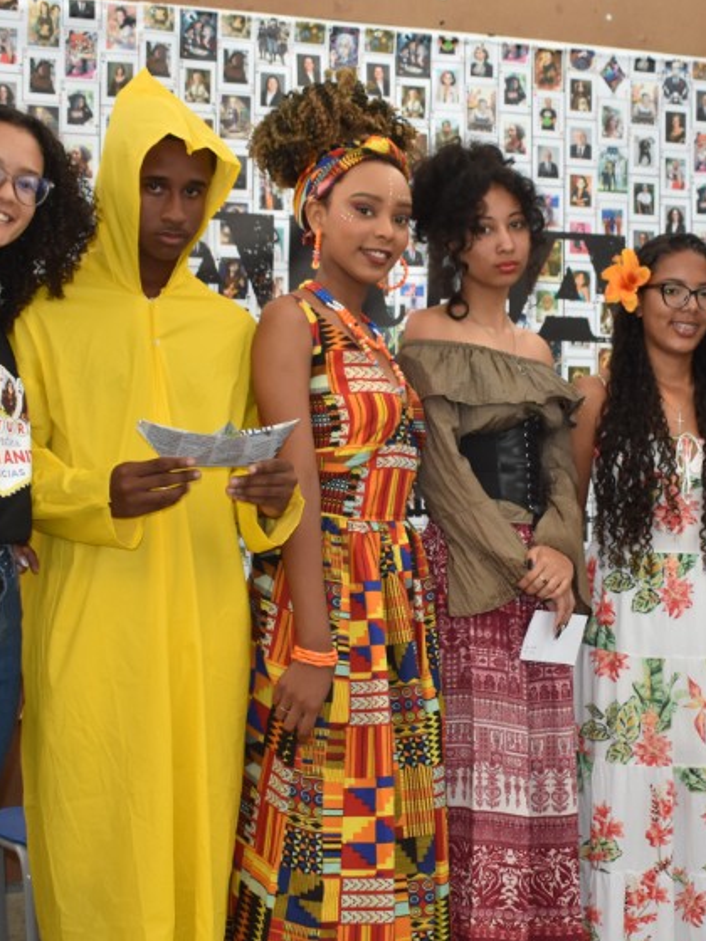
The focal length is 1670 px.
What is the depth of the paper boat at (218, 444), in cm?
246.7
